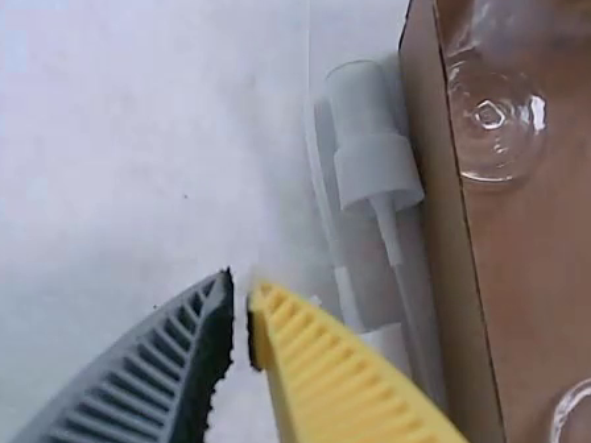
> which of the surface at (104, 430) and the surface at (474, 344) does the camera see from farther away
A. the surface at (104, 430) B. the surface at (474, 344)
B
> Say the depth of the surface at (315, 12).
A. 19 cm B. 29 cm
A
> Which is more close to camera, the surface at (269, 100) or the surface at (296, 386)?
A. the surface at (269, 100) B. the surface at (296, 386)
B
> Camera distance of the surface at (272, 241)?
A. 17 cm B. 28 cm
A
> So how far is the surface at (269, 100) from the surface at (474, 344)?
A. 10 cm B. 5 cm
A
> the depth at the surface at (187, 57)?
A. 9 cm B. 19 cm
B
